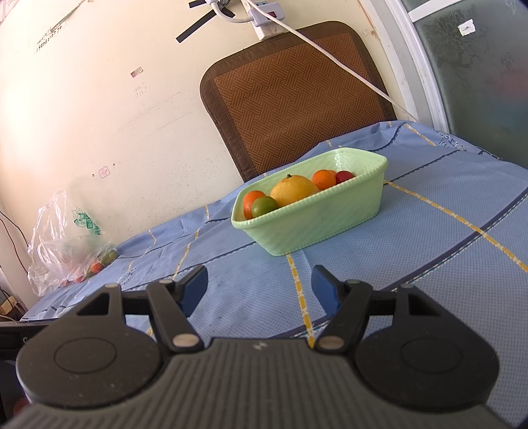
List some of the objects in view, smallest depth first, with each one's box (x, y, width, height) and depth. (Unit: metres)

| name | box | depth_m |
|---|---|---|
| light green plastic basket | [231, 148, 157, 108] | 0.221 |
| green lime | [251, 196, 28, 22] | 0.246 |
| yellow round fruit | [270, 175, 49, 32] | 0.257 |
| orange fruit | [243, 190, 23, 30] | 0.275 |
| orange fruit | [312, 170, 24, 20] | 0.295 |
| dark red fruit | [335, 171, 20, 13] | 0.299 |
| white power strip | [242, 0, 44, 41] | 0.395 |
| brown woven chair | [200, 21, 196, 160] | 0.464 |
| clear plastic bag | [28, 190, 90, 106] | 0.483 |
| orange fruit | [89, 261, 15, 13] | 0.513 |
| green lime | [100, 250, 18, 16] | 0.547 |

